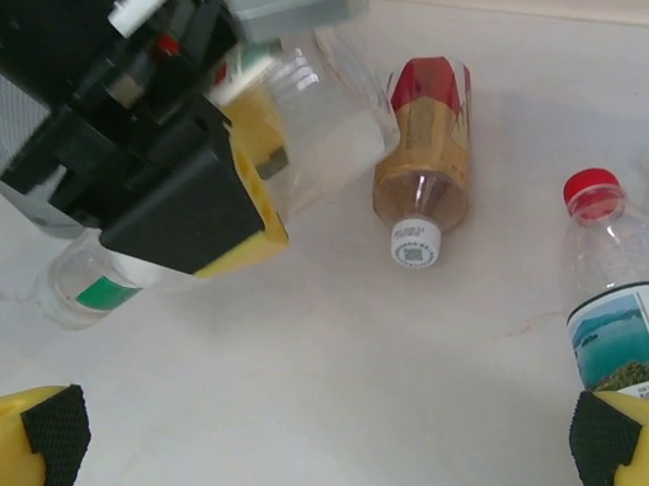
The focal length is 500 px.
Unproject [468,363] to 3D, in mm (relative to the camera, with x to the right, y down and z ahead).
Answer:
(83, 69, 289)

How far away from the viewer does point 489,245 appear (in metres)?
0.34

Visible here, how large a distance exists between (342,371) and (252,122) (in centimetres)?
17.4

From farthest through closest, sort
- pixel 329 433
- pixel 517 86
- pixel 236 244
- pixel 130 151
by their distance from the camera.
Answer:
1. pixel 517 86
2. pixel 329 433
3. pixel 236 244
4. pixel 130 151

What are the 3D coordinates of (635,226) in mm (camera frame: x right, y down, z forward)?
(173, -9, 277)

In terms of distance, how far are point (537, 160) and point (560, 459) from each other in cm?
22.6

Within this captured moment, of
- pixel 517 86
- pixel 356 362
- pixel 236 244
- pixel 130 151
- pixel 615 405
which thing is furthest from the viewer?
pixel 517 86

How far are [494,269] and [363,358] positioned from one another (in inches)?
4.10

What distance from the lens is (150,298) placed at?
0.39 m

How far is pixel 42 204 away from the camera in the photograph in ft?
1.41

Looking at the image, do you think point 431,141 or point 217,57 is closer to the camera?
point 217,57

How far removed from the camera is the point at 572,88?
43.3cm

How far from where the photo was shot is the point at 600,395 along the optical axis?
8.7 cm

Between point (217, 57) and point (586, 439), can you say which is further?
point (217, 57)

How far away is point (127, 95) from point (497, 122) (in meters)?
0.35

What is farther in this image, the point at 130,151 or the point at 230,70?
the point at 230,70

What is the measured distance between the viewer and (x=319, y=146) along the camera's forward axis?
20.1 cm

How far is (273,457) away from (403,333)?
0.346 feet

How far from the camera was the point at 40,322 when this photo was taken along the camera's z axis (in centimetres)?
40.0

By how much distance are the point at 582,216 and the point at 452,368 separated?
12.1cm

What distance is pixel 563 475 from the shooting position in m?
0.24

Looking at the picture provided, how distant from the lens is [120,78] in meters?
0.14

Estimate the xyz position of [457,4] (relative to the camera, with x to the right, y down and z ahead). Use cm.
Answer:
(16.7, -29.9, 61.8)
